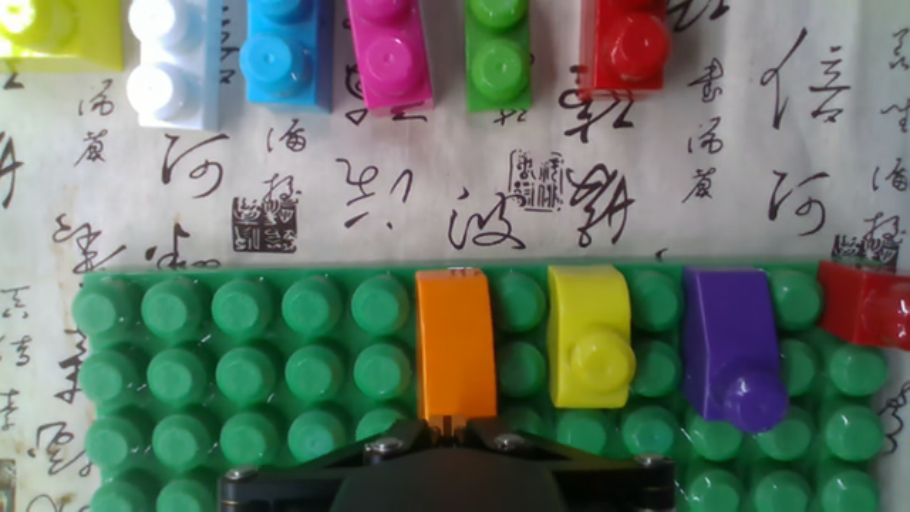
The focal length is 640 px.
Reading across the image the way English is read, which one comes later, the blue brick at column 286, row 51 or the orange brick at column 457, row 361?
the orange brick
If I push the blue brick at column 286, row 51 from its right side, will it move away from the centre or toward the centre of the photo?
away from the centre
